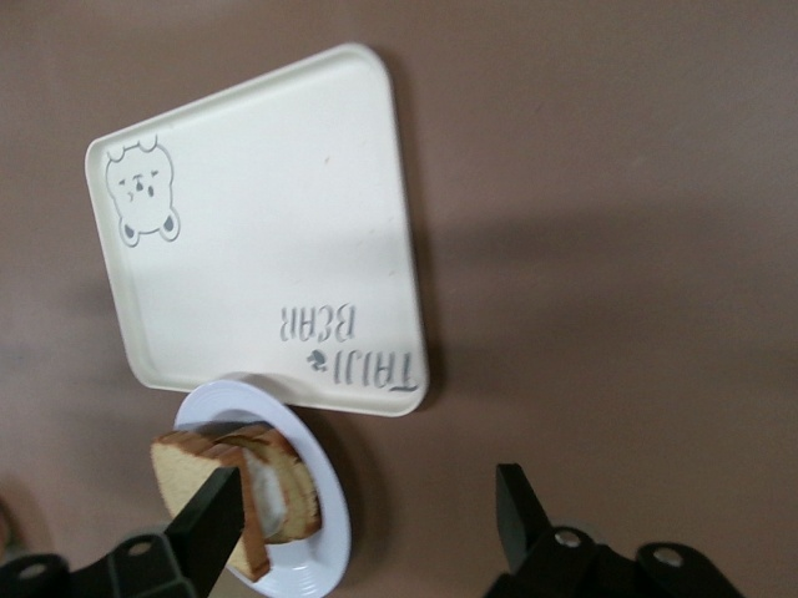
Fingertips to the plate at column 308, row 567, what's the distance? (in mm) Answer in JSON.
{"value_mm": 326}
